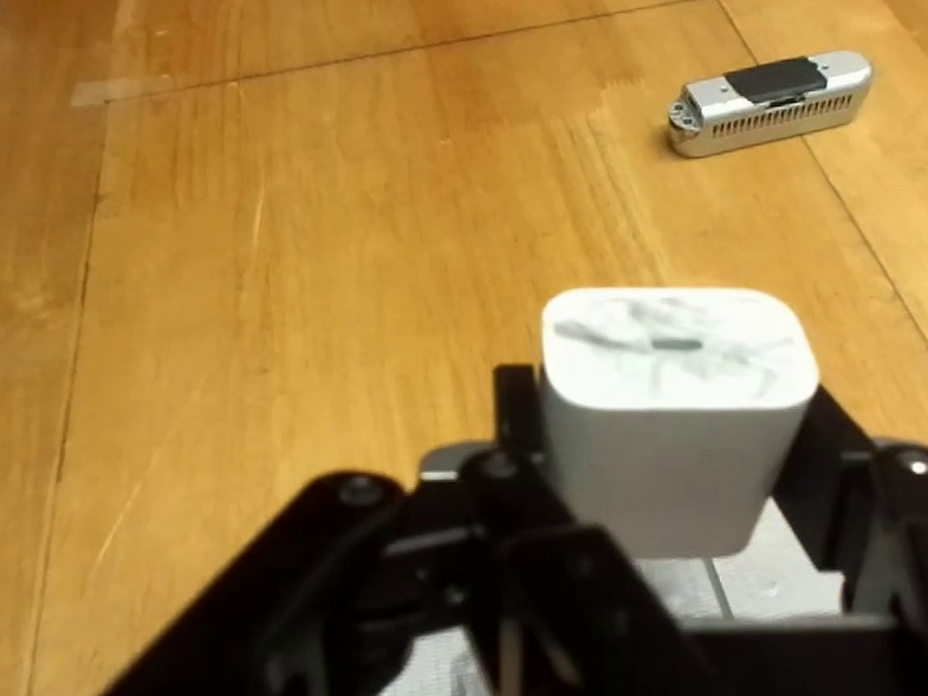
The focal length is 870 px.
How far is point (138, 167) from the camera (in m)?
0.392
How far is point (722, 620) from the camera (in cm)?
10.1
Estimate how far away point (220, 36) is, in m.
0.450
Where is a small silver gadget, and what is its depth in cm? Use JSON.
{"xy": [790, 97], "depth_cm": 36.1}
